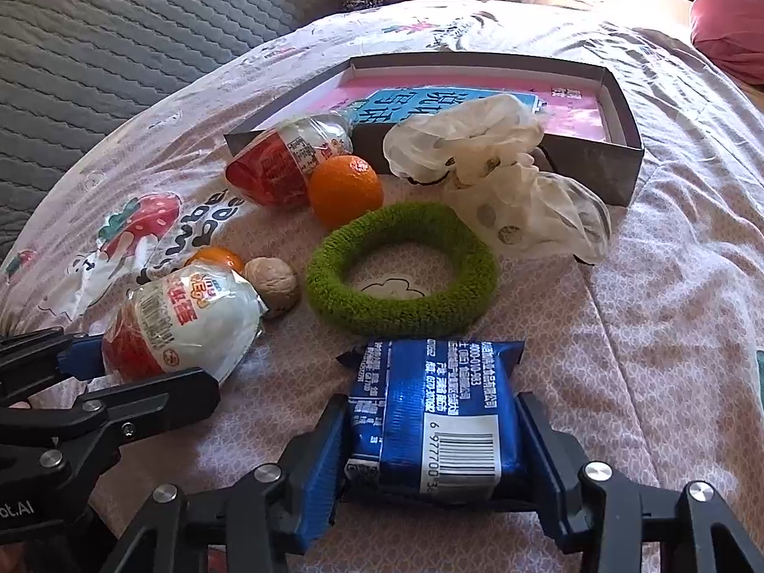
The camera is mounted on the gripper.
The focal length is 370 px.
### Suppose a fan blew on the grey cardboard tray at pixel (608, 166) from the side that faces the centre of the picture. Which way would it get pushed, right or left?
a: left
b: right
b

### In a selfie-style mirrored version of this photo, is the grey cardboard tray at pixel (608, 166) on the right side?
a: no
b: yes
a

